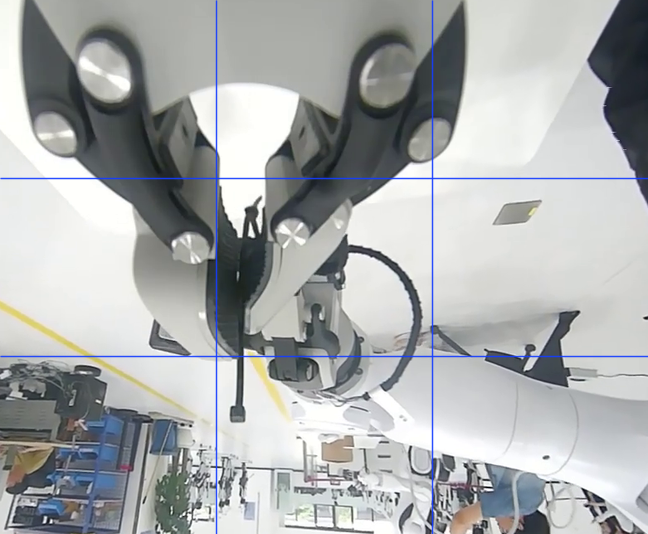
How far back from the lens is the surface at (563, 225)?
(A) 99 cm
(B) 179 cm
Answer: B
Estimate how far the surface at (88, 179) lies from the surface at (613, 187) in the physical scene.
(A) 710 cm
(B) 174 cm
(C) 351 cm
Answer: B
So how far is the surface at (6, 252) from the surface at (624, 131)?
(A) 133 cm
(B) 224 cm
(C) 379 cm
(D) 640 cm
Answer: B
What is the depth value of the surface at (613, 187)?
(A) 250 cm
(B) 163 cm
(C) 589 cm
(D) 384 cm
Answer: B
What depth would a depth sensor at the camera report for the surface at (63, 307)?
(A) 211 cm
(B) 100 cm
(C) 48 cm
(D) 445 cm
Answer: A
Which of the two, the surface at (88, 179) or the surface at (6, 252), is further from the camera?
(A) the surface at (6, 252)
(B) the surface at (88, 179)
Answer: A
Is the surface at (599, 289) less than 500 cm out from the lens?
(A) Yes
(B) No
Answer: A
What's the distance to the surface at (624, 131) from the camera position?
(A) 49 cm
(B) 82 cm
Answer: B
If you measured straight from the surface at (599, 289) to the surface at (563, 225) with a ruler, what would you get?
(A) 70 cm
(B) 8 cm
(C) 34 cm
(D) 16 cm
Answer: A
